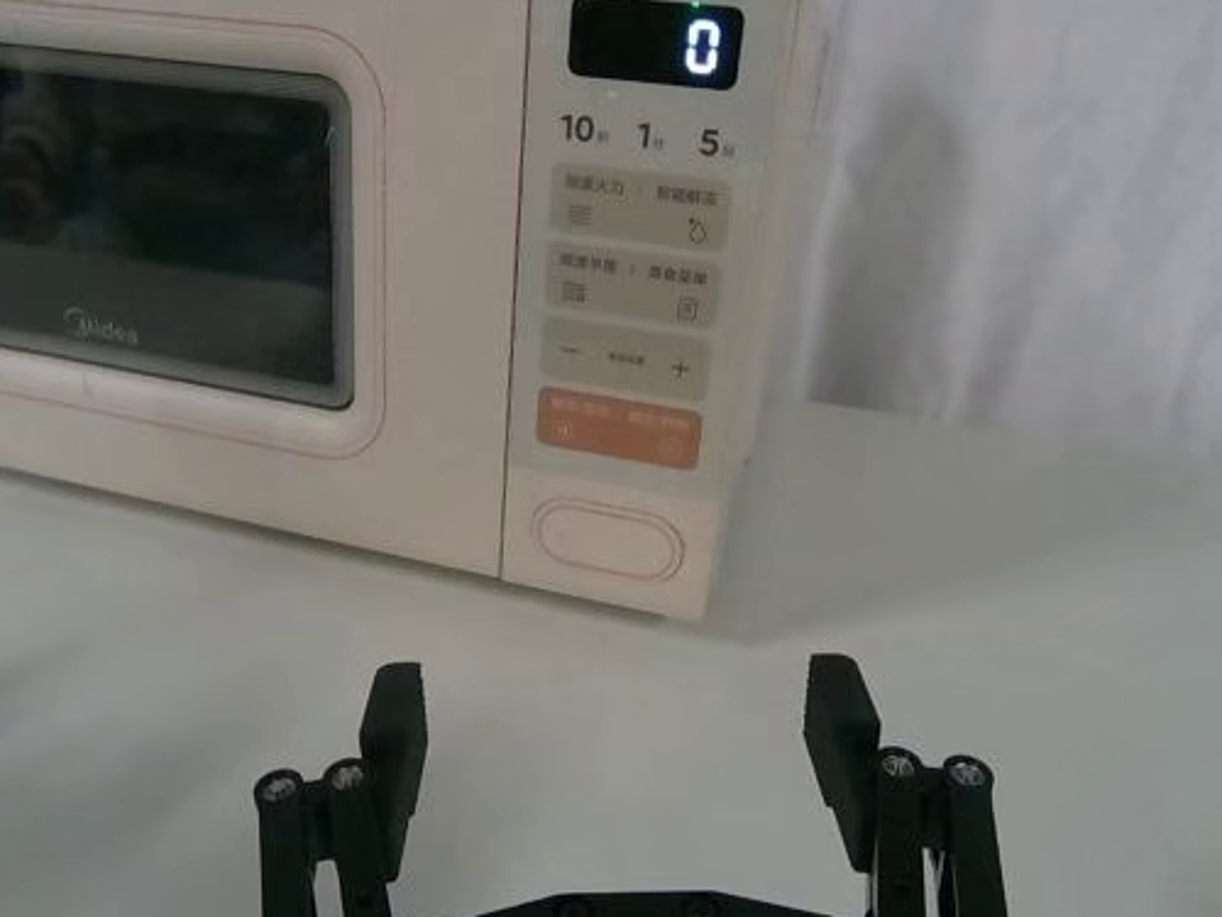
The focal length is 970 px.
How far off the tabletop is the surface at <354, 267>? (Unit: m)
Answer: around 0.131 metres
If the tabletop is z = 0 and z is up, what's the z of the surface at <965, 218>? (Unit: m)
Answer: around 0.105 metres
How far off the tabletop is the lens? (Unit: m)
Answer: around 0.243 metres
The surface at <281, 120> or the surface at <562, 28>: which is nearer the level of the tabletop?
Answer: the surface at <281, 120>
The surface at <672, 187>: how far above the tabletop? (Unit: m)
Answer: around 0.176 metres
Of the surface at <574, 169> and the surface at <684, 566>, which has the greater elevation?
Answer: the surface at <574, 169>
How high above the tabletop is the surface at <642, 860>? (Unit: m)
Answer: around 0.000 metres
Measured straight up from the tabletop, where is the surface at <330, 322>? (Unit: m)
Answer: around 0.107 metres
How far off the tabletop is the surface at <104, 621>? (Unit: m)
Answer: around 0.000 metres
